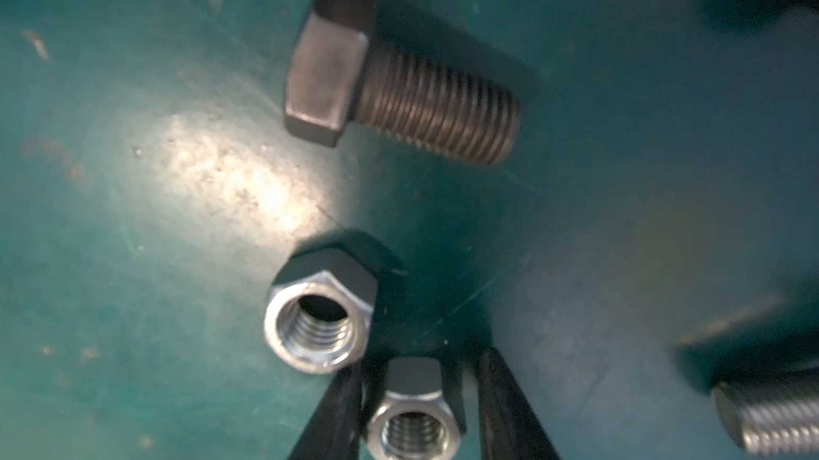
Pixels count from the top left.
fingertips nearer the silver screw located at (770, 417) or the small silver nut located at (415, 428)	the small silver nut
